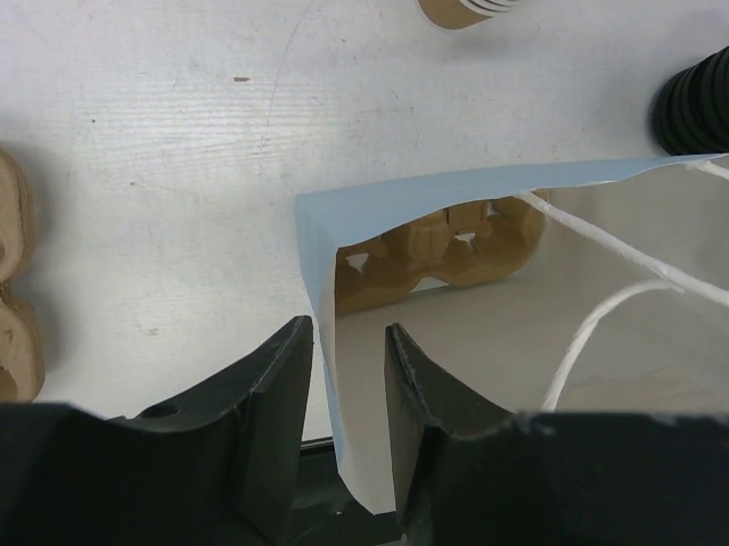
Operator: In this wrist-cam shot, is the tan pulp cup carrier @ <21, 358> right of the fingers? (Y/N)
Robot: N
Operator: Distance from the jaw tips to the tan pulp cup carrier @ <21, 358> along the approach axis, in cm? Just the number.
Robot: 7.6
